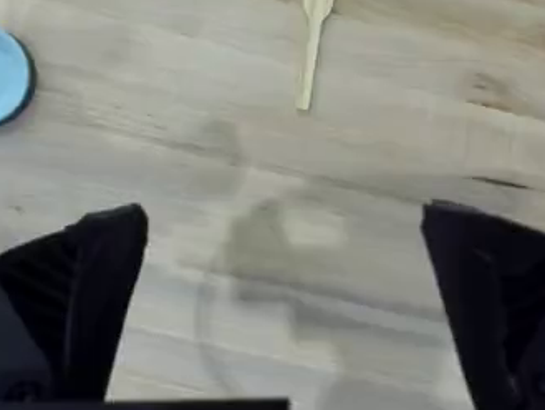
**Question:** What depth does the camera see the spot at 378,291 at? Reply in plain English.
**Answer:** Along the camera's viewing axis, the spot at 378,291 is 49.2 cm out.

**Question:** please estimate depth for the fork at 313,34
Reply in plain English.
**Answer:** The fork at 313,34 has a depth from the camera of 48.2 cm.

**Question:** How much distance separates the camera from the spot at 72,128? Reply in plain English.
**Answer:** The spot at 72,128 appears at a camera distance of 48.4 cm.

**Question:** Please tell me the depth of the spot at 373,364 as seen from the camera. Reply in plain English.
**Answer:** The spot at 373,364 has a depth from the camera of 49.4 cm.

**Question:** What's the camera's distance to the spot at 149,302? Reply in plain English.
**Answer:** The distance from the camera to the spot at 149,302 comes out to 48.8 cm.

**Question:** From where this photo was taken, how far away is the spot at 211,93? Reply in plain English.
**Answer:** In camera coordinates, the spot at 211,93 has a depth of 48.6 cm.

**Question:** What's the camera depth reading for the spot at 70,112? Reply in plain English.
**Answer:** The spot at 70,112 lies at roughly 48.3 cm from the camera.

